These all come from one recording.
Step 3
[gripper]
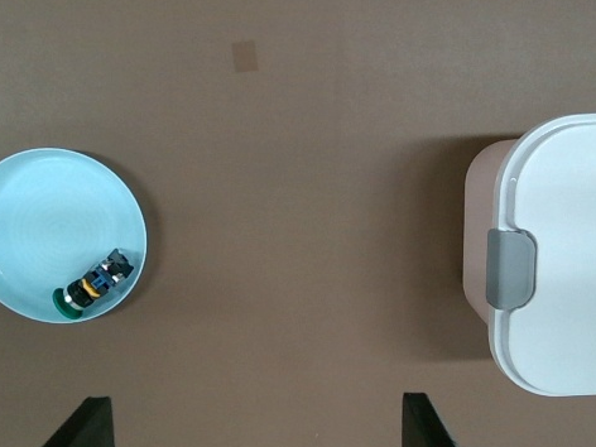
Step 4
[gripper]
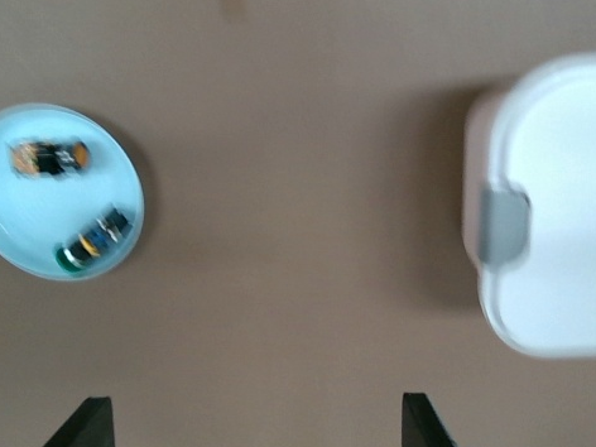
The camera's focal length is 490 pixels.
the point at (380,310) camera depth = 22 in
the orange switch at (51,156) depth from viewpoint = 19 in
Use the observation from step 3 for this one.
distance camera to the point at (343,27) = 19 in
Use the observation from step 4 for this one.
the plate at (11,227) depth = 21 in
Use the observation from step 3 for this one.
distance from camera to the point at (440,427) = 5 in
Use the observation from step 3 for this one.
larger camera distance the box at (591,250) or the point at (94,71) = The point at (94,71)
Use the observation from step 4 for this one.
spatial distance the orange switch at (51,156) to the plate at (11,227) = 4 in
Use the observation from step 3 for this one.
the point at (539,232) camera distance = 15 in
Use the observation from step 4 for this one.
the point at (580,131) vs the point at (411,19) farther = The point at (411,19)
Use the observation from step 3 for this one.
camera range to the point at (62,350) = 21 in
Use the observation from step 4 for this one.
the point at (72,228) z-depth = 21 in
